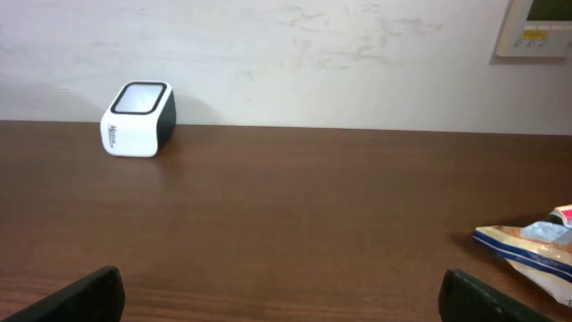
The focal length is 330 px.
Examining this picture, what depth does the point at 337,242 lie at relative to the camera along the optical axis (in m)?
0.356

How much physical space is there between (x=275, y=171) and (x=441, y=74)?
35.6 centimetres

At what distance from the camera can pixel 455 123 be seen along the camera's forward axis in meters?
0.634

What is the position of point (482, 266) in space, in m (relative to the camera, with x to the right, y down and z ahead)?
(0.199, 0.106, 0.330)

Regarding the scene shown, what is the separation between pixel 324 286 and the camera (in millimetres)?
303

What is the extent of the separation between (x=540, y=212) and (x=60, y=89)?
0.804m

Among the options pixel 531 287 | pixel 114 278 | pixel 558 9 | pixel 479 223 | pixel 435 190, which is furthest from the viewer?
pixel 558 9

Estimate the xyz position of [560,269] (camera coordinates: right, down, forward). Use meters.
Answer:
(0.241, 0.095, 0.287)

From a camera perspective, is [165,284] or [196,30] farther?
[196,30]

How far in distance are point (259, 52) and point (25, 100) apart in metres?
0.471

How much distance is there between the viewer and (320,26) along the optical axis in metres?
0.557

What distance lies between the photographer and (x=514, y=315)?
6.7 centimetres

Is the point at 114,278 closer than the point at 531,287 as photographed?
Yes

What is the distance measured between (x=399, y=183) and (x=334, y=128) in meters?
0.211

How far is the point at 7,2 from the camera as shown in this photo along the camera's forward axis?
545mm

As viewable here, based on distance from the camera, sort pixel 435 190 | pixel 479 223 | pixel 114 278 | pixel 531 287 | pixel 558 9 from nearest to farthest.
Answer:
1. pixel 114 278
2. pixel 531 287
3. pixel 479 223
4. pixel 435 190
5. pixel 558 9

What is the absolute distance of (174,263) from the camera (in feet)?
1.063

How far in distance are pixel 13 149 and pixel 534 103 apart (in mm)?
928

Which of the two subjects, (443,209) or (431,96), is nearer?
(443,209)

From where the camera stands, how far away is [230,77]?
0.599m

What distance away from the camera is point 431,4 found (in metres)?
0.539

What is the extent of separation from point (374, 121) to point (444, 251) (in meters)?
0.334

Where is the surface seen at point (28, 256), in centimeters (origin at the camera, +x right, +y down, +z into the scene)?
(-26.5, 9.8, 32.7)
